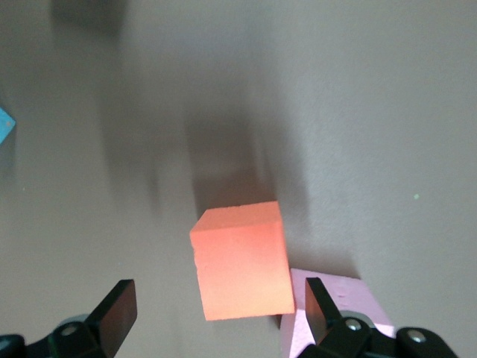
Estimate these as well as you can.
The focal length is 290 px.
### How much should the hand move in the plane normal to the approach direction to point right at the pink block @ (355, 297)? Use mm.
Right: 91 mm / down: 25 mm

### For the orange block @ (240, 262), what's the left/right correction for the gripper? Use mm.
Right: 11 mm

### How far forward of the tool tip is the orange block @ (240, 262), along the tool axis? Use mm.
About 15 mm

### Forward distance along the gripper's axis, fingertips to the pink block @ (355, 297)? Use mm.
About 31 mm

